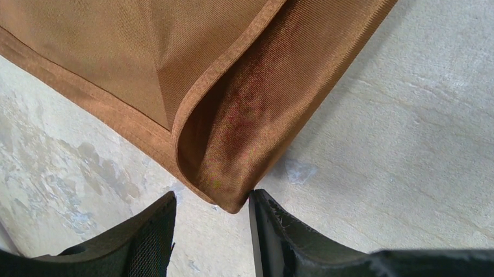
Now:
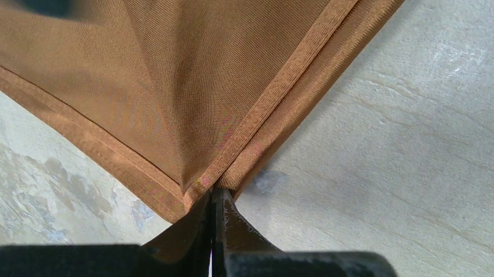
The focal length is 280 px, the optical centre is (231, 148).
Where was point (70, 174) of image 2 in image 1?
[102, 159]
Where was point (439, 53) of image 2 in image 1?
[479, 60]
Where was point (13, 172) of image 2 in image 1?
[44, 154]
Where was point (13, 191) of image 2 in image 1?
[42, 173]
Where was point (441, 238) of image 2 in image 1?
[461, 233]
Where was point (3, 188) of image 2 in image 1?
[32, 170]
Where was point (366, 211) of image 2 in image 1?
[392, 205]
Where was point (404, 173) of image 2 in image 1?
[433, 171]
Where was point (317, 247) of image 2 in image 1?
[340, 238]
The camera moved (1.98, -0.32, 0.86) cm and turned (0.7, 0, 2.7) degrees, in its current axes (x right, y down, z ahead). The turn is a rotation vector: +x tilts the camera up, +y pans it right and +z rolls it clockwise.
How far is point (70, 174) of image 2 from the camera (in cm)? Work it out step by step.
Match in image 1: (102, 159)
Lens distortion: small
Corrected for the turn = (102, 159) rotated by (-0.7, 0, -2.7) degrees = (103, 168)
Parallax in x = 103 - 70 = 33 px
Pixels from centre = 103 - 231 = -128 px
Depth = (focal length * move right - pixels from centre * move ahead) / parallax = (280 * 1.98 - (-128) * 0.86) / 33 = (554.4 - (-110.08)) / 33 = 664.48 / 33 = 20.1 cm
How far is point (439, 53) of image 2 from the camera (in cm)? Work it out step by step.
Match in image 1: (479, 60)
Lens distortion: small
Corrected for the turn = (479, 60) rotated by (-0.7, 0, -2.7) degrees = (474, 52)
Parallax in x = 474 - 439 = 35 px
Pixels from centre = 474 - 231 = 243 px
Depth = (focal length * move right - pixels from centre * move ahead) / parallax = (280 * 1.98 - 243 * 0.86) / 35 = (554.4 - 208.98) / 35 = 345.42 / 35 = 9.9 cm
